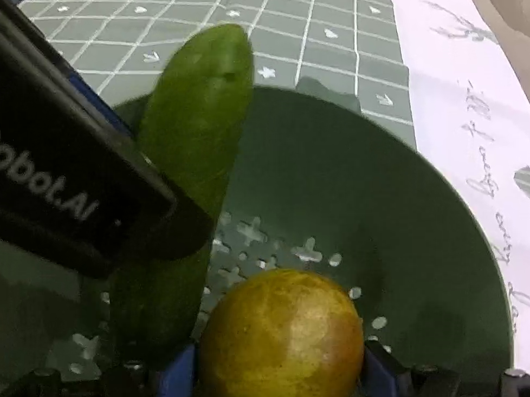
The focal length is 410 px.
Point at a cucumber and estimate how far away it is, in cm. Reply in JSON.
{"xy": [188, 131], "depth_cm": 10.6}
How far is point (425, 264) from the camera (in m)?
0.17
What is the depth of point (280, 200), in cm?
21.1
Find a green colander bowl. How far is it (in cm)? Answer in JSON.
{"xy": [327, 195], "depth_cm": 19.9}
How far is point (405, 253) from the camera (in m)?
0.18
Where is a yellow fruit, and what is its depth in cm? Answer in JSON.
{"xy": [282, 341], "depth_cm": 11.4}
